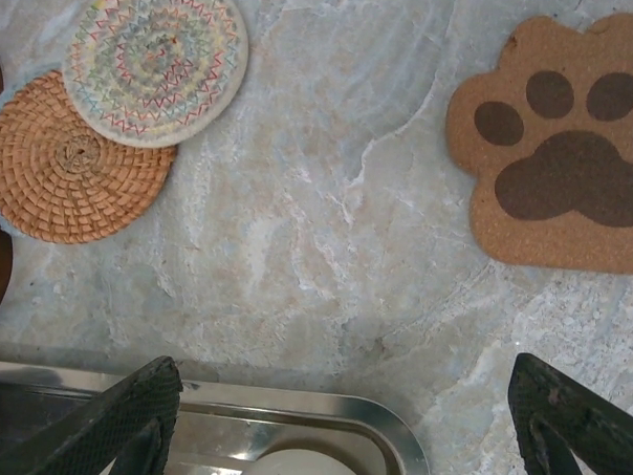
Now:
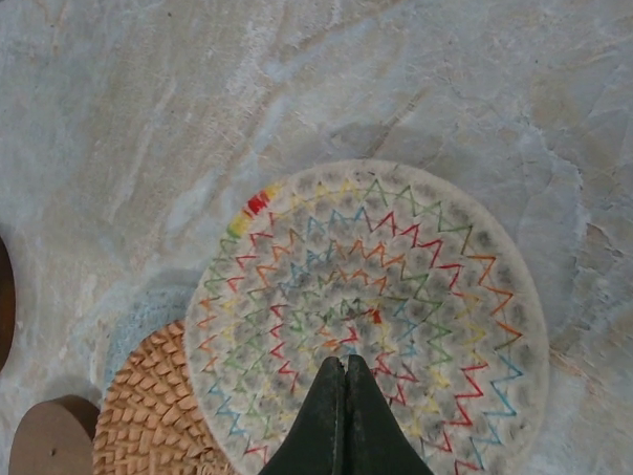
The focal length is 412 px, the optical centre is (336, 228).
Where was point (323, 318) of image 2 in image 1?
[146, 46]
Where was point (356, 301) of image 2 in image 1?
[164, 35]
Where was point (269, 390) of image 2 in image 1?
[116, 85]
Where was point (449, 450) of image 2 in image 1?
[207, 90]
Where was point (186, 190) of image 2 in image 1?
[56, 14]
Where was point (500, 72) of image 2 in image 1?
out of view
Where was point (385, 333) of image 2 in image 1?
[178, 48]
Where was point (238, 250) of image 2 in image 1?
[97, 17]
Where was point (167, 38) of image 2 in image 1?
out of view
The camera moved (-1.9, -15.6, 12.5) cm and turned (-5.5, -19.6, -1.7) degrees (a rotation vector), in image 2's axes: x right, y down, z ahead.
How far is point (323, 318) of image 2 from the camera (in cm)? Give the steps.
Match in image 1: (146, 46)
Lens distortion: small
With the camera's turn undone = (146, 46) rotated by (5.5, 19.6, 1.7) degrees = (300, 12)
Disparity in y = 12 − 318 = -306 px
Pixels from centre = 12 − 228 = -216 px
Depth = (focal length × move down − pixels from centre × move ahead) / disparity = (412 × (-15.6) − (-216) × 12.5) / (-306) = (-6427.2 − (-2700)) / (-306) = -3727.2 / (-306) = 12.2 cm
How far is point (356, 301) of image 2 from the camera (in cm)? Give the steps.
Match in image 1: (164, 35)
Lens distortion: small
With the camera's turn undone = (164, 35) rotated by (5.5, 19.6, 1.7) degrees = (316, -1)
Disparity in y = -1 − 301 = -302 px
Pixels from centre = -1 − 228 = -229 px
Depth = (focal length × move down − pixels from centre × move ahead) / disparity = (412 × (-15.6) − (-229) × 12.5) / (-302) = (-6427.2 − (-2862.5)) / (-302) = -3564.7 / (-302) = 11.8 cm
